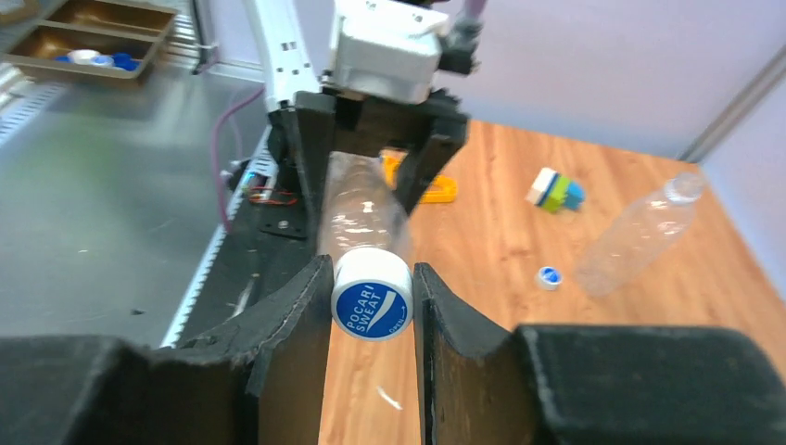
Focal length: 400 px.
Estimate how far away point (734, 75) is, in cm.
71.3
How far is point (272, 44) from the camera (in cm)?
45.1
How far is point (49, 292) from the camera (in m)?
0.43
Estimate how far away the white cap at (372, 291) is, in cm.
13.8
